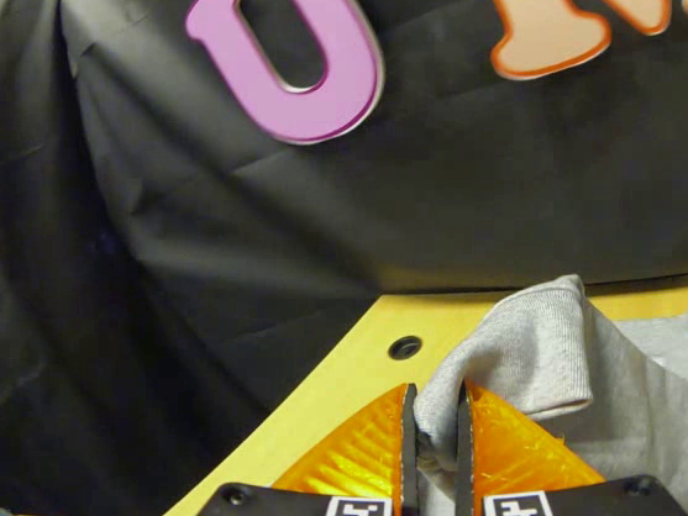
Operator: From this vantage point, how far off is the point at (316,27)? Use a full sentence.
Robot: The point at (316,27) has a depth from the camera of 370 mm.
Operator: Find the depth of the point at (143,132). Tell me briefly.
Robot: The point at (143,132) is at a depth of 561 mm.
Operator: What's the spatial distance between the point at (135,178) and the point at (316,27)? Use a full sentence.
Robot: The point at (316,27) lies at a distance from the point at (135,178) of about 414 mm.
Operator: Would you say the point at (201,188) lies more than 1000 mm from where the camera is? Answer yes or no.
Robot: No.
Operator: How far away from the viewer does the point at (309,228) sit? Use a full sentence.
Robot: The point at (309,228) appears at a camera distance of 590 mm.
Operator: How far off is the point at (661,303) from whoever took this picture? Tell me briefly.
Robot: The depth at the point at (661,303) is 349 mm.
